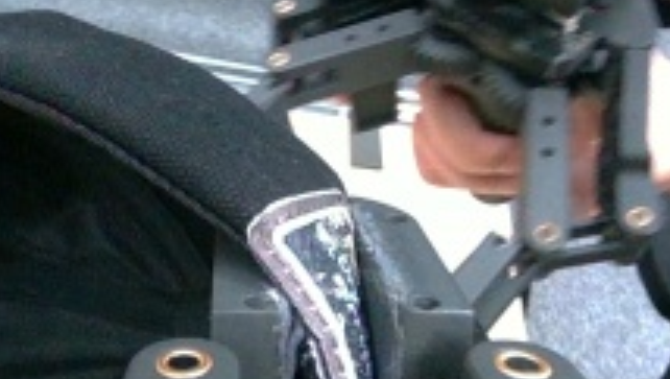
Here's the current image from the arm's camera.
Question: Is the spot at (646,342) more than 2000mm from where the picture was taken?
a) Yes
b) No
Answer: b) No

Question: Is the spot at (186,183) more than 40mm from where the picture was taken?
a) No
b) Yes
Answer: b) Yes

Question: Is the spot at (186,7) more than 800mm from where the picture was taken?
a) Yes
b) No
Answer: a) Yes

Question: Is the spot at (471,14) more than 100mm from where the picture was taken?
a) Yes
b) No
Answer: a) Yes

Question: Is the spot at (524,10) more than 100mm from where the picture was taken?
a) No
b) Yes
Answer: b) Yes

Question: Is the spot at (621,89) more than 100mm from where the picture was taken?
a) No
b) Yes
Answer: b) Yes

